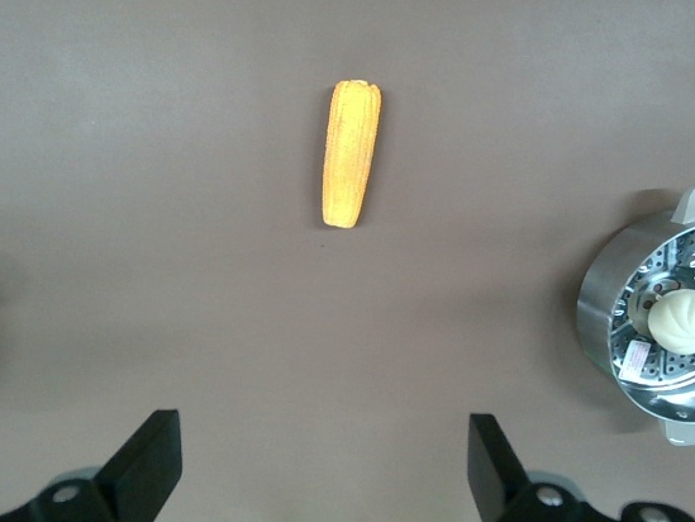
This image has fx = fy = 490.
1. camera to the point at (651, 202) distance pls
A rough figure will do.
569 millimetres
2. How far away does the point at (250, 25) sit from the point where this was shot? A rough figure will do.
514 millimetres
3. How far back from the lens is the point at (70, 140)? A rough figure will do.
540 millimetres
4. The point at (250, 25) and the point at (355, 50): distance? A rough figure will do.
114 millimetres
